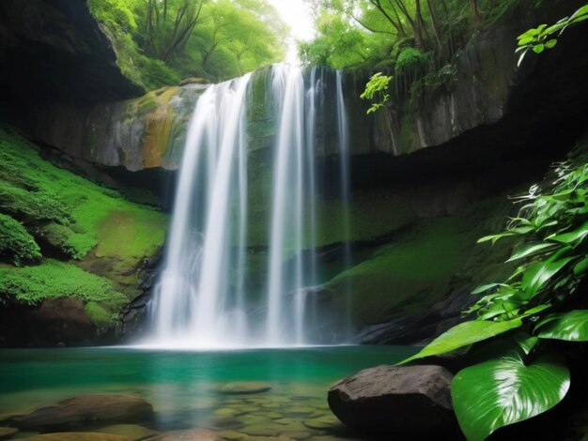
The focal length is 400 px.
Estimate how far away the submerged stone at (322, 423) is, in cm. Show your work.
Edge pixels: (306, 427), (337, 419)
Physical span ≈ 21.2 cm
Span in the image = √((337 - 306)² + (427 - 419)²) = 32 px
Depth = focal length · physical span / span in the image = 400 · 21.2 / 32 = 265.0 cm
